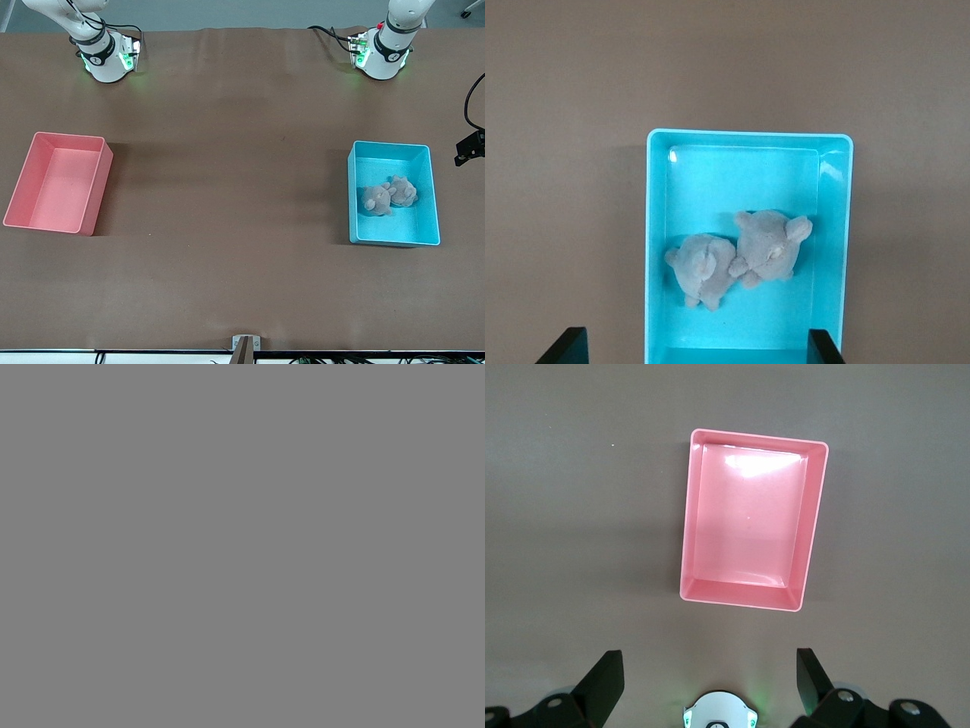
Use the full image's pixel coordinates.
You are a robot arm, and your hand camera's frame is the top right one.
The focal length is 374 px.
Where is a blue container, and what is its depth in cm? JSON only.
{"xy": [738, 181], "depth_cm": 54.2}
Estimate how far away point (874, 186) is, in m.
0.550
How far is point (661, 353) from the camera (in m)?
0.529
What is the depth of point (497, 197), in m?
0.533
